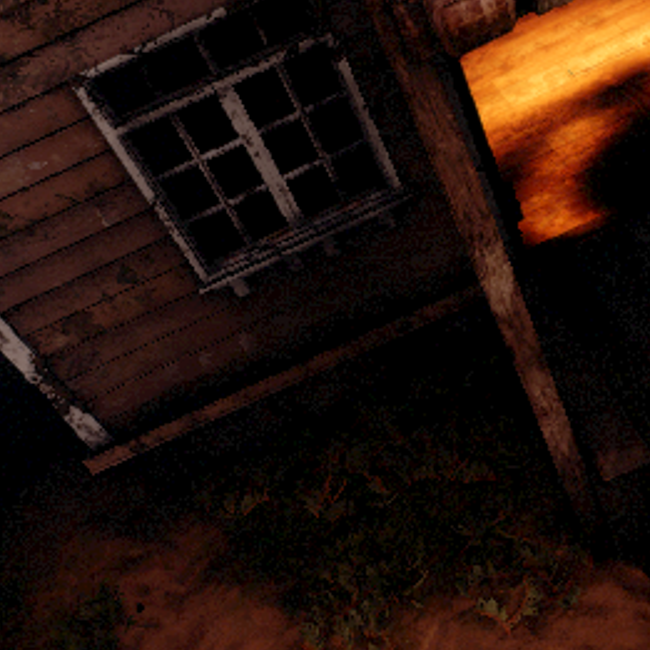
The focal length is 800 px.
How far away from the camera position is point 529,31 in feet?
27.2

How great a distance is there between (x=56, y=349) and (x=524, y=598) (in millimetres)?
3315

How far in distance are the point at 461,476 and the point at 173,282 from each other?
2253 mm

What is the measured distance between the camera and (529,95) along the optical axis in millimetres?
7218

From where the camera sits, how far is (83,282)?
5.18 m

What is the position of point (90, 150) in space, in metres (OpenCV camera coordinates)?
(-1.30, -1.01, 4.68)

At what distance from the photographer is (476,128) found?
4.80 m

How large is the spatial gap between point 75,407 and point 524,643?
3293 millimetres

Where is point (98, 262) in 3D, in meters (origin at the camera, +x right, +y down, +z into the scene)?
(-1.36, -0.40, 5.10)

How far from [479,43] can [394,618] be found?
3582 mm

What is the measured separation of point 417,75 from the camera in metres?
2.73

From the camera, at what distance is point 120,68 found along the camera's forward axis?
461cm

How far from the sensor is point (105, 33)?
4321 millimetres

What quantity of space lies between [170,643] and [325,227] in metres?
2.86

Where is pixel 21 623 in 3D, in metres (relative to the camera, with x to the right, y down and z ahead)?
(-2.13, 2.11, 6.12)

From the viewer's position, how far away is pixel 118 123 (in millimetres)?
4629

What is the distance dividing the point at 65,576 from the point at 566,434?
413cm

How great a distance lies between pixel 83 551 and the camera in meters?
6.40
